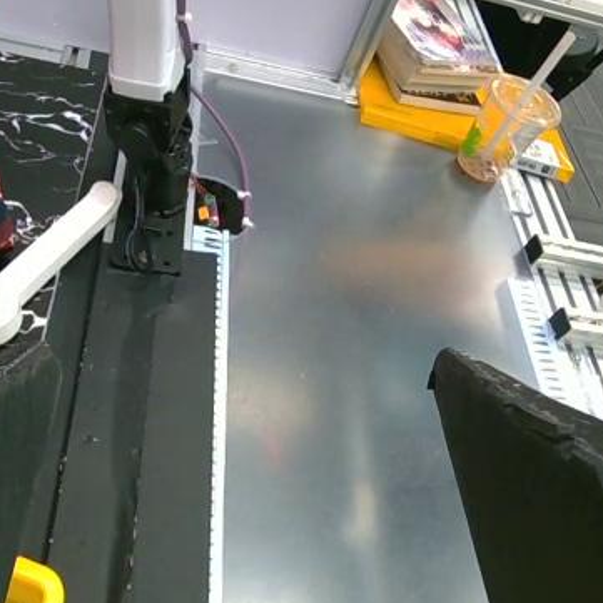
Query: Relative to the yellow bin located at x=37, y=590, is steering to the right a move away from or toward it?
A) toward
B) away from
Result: B
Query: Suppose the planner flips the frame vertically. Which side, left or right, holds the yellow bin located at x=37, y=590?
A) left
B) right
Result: A
